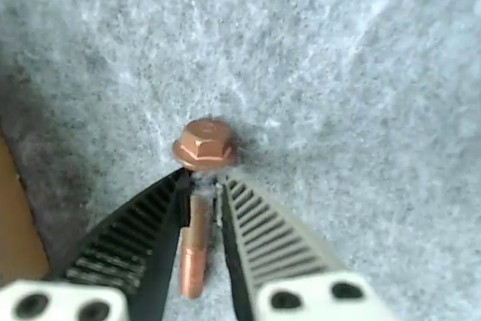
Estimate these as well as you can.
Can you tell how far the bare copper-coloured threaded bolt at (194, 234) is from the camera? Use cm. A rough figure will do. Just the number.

13

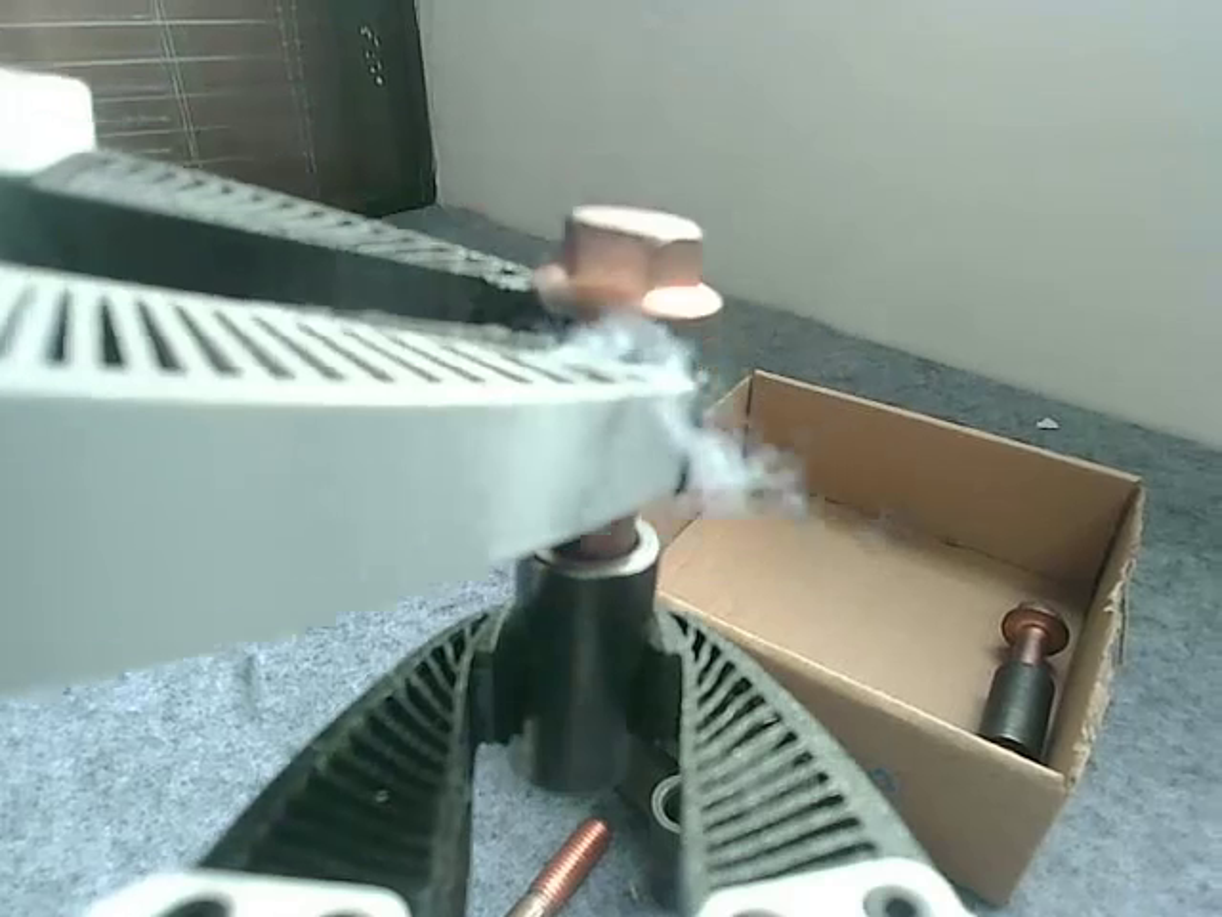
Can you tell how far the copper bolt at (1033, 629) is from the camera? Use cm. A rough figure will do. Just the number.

28

